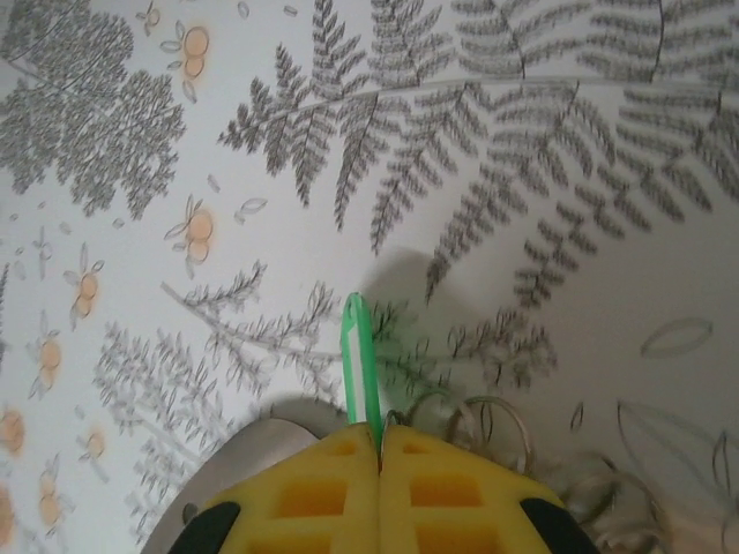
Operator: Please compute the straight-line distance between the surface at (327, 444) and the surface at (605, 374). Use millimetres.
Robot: Looks like 58 mm.
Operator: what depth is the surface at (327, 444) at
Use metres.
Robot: The surface at (327, 444) sits about 0.081 m away.
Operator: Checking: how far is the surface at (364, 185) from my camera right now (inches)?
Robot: Roughly 4.6 in.
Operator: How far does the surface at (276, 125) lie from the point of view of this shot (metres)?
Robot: Depth: 0.130 m.
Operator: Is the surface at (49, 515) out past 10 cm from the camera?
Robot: yes
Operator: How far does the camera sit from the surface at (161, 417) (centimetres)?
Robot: Looks like 15.0 cm.
